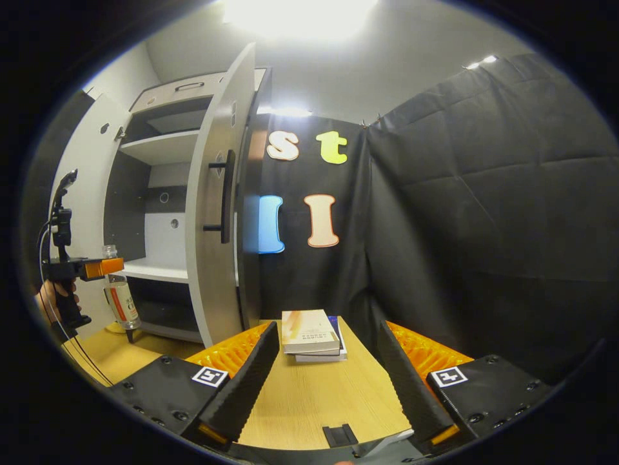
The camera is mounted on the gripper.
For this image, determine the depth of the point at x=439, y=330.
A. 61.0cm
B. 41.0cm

A

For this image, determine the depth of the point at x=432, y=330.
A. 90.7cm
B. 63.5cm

B

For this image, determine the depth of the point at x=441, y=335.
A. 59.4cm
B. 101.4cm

A

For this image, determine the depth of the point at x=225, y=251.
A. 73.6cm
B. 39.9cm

B

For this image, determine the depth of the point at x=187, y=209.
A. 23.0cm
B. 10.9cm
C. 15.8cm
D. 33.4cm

A

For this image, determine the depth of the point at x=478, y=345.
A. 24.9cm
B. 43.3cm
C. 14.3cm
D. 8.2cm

B

